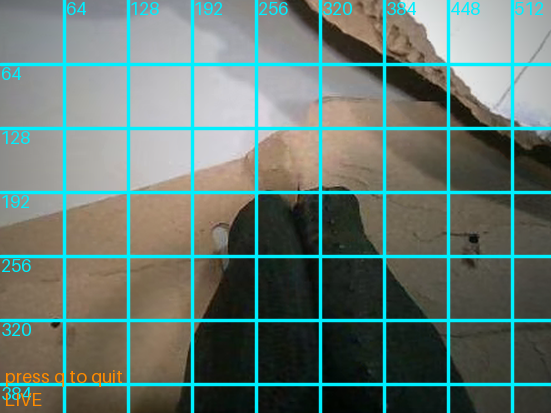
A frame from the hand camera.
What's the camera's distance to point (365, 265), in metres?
0.072 m
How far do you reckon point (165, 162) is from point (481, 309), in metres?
0.075 m
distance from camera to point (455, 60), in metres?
0.109 m
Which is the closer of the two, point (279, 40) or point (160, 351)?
Point (160, 351)
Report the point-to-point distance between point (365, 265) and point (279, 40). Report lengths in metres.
0.087 m
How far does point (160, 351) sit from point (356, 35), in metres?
0.083 m
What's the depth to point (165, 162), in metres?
0.118 m
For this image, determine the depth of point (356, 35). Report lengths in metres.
0.120 m
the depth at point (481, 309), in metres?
0.101 m
